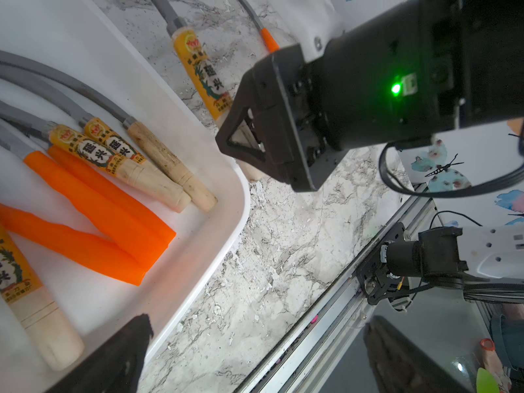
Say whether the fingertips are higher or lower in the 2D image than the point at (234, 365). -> higher
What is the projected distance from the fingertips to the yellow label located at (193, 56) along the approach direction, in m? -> 0.137 m
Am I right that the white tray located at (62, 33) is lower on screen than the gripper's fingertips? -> no
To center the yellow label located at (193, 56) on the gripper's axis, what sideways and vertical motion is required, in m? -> 0.046 m to the left and 0.104 m up
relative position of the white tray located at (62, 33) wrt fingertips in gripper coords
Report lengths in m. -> 0.217 m to the left, 0.133 m up and 0.241 m forward
